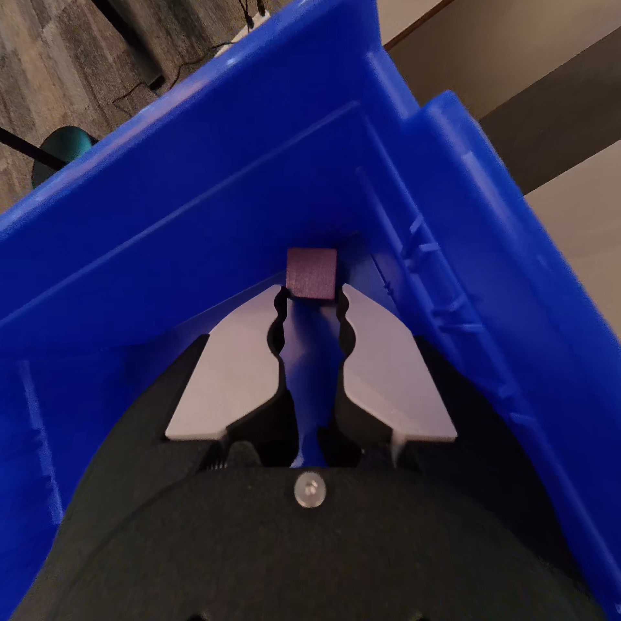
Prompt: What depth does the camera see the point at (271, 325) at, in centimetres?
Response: The point at (271, 325) sits about 9.7 centimetres away.

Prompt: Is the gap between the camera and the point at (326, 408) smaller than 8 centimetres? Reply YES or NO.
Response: NO

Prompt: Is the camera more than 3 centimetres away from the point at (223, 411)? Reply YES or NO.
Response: YES

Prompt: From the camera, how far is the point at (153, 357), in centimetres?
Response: Approximately 18.0 centimetres.

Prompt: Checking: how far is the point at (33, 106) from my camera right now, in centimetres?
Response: It's about 133.6 centimetres away.

